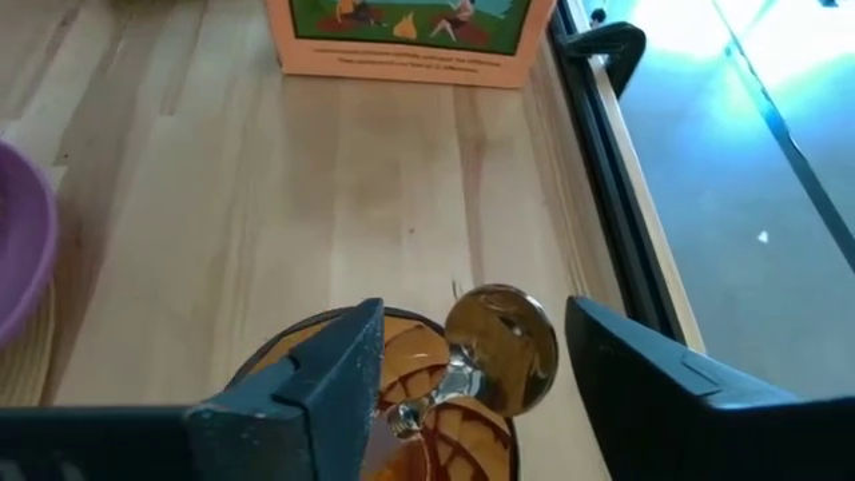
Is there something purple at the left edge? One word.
Yes

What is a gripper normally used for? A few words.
Grasping and holding objects

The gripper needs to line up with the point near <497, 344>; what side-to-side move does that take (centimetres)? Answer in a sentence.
To be in line with the point near <497, 344>, the fingertips should slide 0.5 cm right.

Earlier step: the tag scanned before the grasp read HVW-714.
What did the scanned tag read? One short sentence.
The scanned tag read HVW-714.

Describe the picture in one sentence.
A dark two-fingered gripper is over a pale wooden surface, near a shiny amber object with a round disc, with a purple rounded object at the left and an orange illustrated item at the top.

